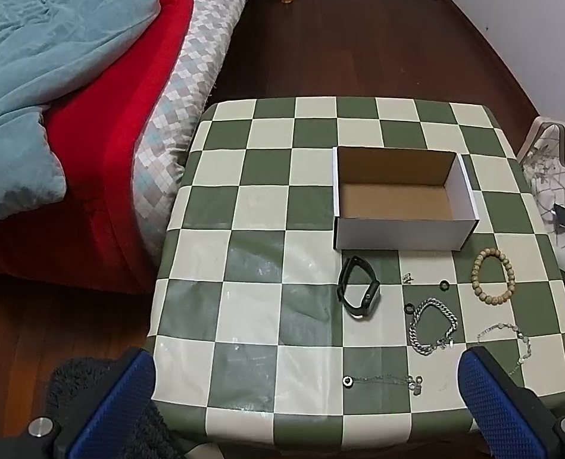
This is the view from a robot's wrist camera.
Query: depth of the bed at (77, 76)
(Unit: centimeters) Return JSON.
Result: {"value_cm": 64.3}
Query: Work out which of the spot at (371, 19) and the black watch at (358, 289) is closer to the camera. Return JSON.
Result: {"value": "black watch at (358, 289)"}
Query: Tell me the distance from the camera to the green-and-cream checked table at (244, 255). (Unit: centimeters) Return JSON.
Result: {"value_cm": 48.0}
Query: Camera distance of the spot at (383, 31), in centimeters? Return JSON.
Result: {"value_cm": 169.2}
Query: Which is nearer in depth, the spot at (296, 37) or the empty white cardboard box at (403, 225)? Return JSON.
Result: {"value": "empty white cardboard box at (403, 225)"}
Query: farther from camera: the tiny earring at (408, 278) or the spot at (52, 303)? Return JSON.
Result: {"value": "spot at (52, 303)"}
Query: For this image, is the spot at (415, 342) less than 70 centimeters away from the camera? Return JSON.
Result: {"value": true}
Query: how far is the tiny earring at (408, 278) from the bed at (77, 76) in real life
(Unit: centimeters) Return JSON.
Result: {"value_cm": 74.2}
